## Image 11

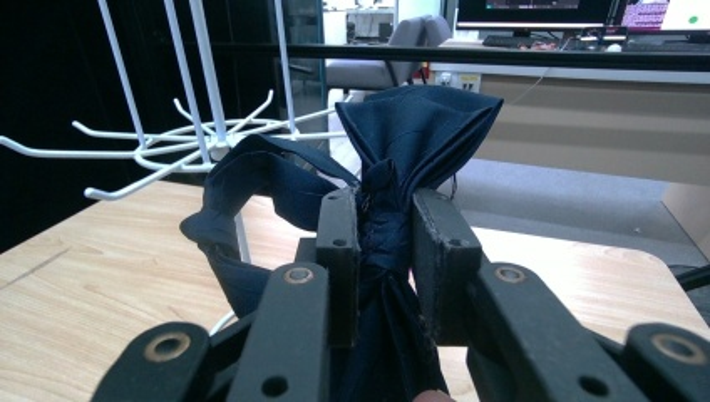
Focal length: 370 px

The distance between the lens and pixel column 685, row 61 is 88 centimeters.
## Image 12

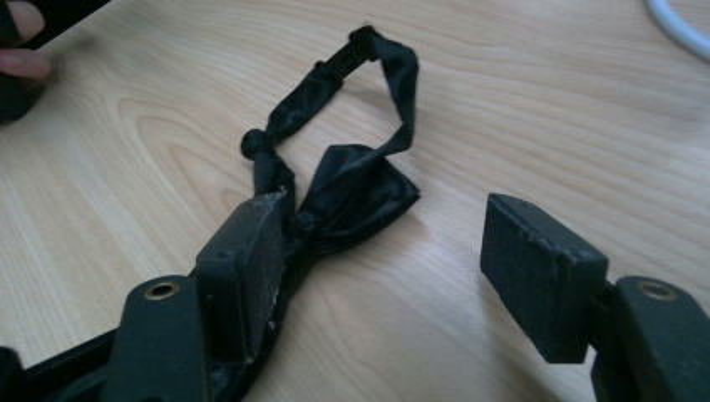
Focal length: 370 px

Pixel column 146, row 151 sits 18 centimeters from the camera.
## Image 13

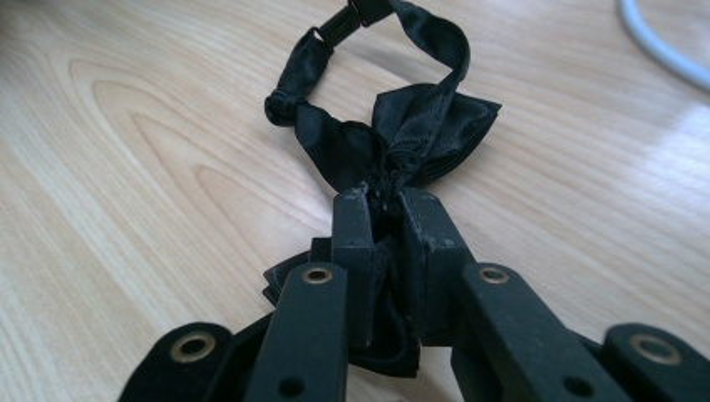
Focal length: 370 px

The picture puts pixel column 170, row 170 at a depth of 14 centimeters.
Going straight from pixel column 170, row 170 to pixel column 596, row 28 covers 20 centimeters.
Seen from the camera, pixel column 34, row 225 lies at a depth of 14 centimeters.
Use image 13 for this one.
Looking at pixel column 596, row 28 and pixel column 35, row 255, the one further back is pixel column 596, row 28.
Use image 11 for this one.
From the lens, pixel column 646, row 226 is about 160 centimeters away.
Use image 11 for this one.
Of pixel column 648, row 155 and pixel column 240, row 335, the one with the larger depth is pixel column 648, row 155.
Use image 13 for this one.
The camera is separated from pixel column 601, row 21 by 17 centimeters.
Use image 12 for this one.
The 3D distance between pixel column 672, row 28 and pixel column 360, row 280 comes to 16 centimeters.
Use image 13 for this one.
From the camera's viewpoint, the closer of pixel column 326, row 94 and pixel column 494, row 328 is pixel column 494, row 328.
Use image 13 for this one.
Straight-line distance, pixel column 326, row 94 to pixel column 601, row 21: 13 centimeters.
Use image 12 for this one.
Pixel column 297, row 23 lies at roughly 22 centimeters from the camera.
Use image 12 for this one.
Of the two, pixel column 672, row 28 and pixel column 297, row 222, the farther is pixel column 672, row 28.
